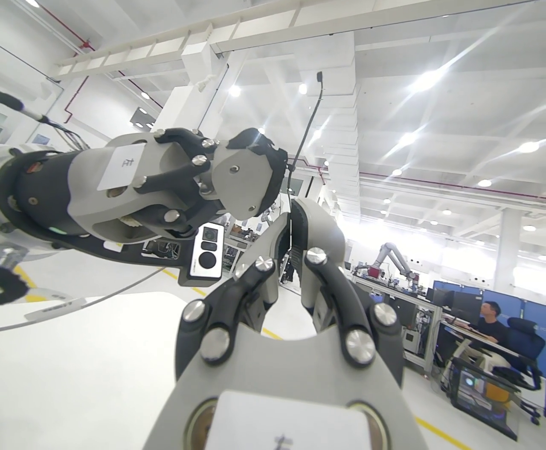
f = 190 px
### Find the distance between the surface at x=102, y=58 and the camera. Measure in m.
4.545 meters.

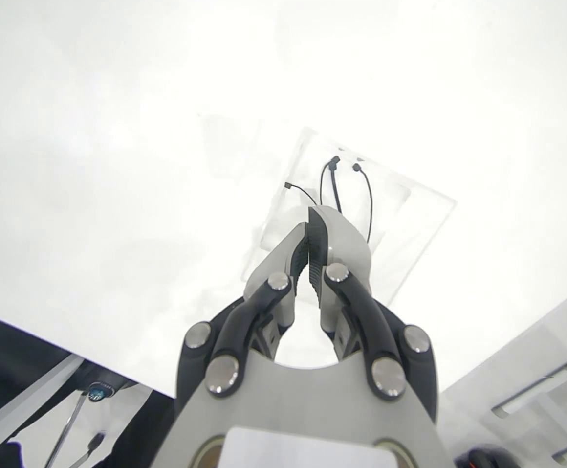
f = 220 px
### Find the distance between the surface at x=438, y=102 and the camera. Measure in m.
0.126 meters.

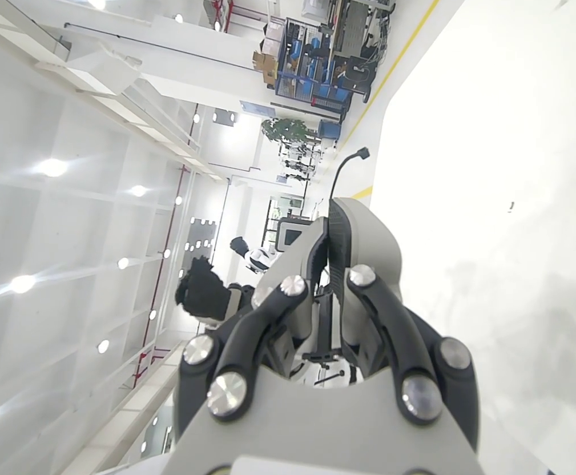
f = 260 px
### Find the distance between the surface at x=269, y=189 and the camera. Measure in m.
7.367 meters.

